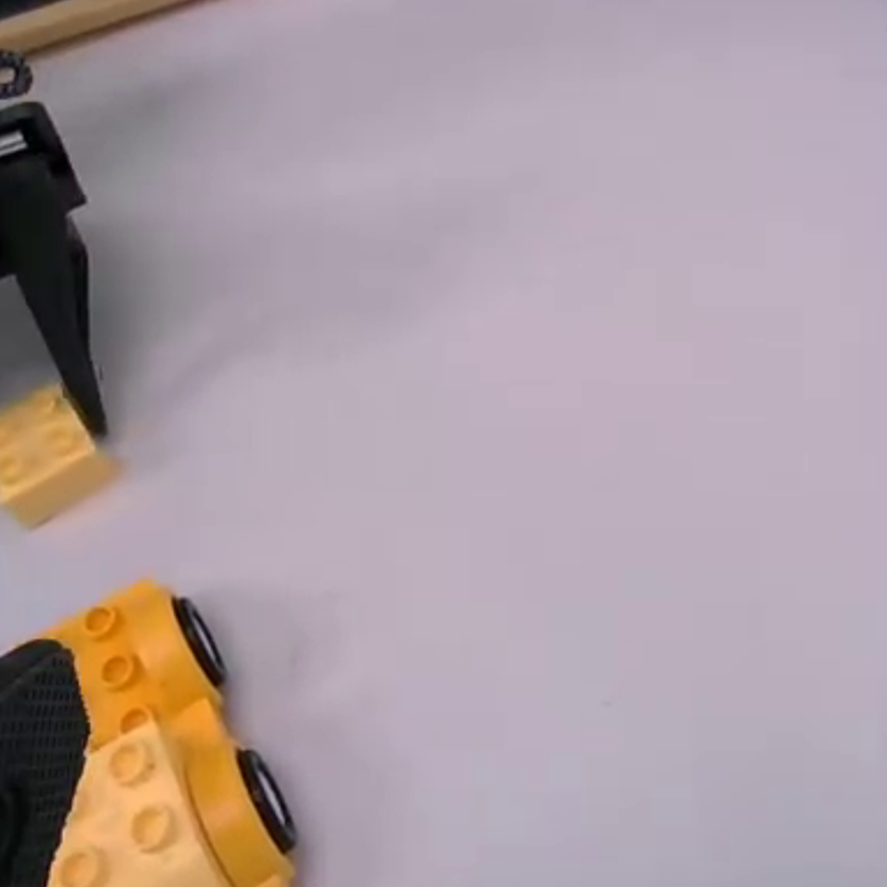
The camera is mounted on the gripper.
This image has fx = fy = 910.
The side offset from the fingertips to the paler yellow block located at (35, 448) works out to 5.9 inches to the left.
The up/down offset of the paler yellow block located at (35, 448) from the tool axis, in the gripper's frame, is 3.1 inches down.
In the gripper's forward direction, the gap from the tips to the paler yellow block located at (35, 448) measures 6.7 inches.
